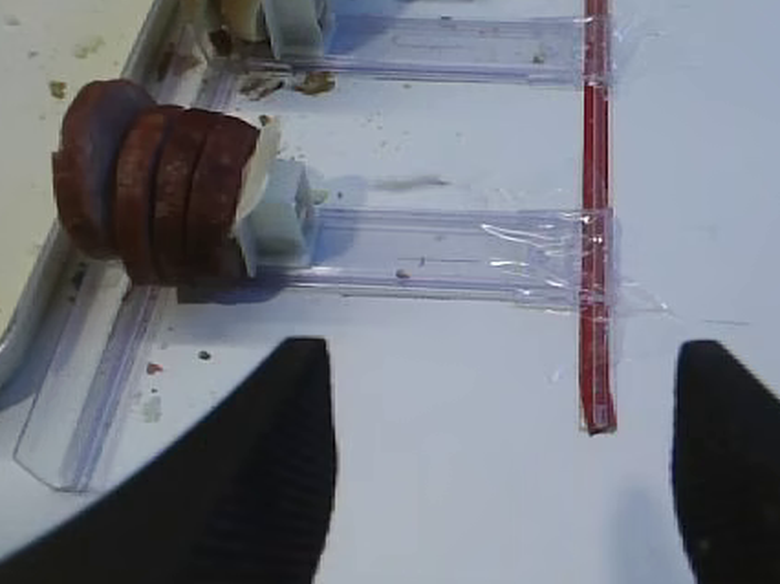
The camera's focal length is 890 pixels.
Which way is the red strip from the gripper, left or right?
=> right
